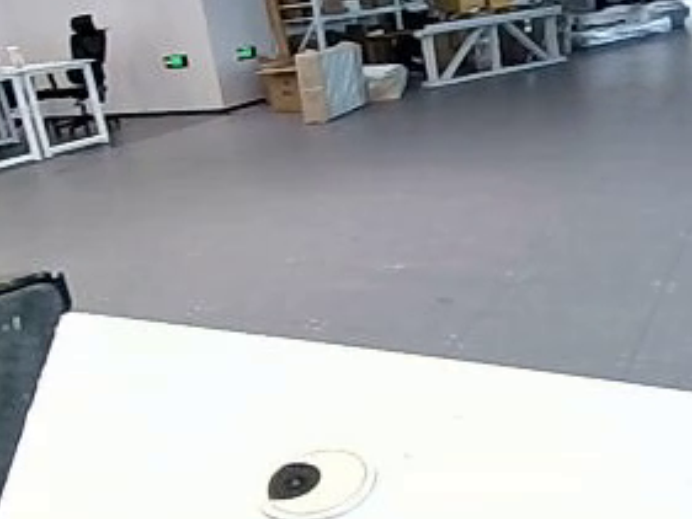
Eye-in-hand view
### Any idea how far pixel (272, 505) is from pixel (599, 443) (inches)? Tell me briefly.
I get 6.6 inches.

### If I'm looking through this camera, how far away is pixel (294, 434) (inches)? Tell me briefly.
The camera is 16.9 inches from pixel (294, 434).

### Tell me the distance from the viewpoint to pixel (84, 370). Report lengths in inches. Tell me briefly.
21.5 inches.

